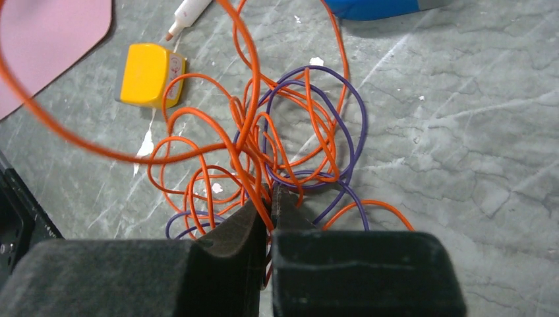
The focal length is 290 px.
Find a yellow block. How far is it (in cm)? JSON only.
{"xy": [152, 65], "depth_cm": 18.9}
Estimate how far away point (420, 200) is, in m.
0.120
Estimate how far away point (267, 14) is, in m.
0.170
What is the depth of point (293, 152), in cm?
15.3
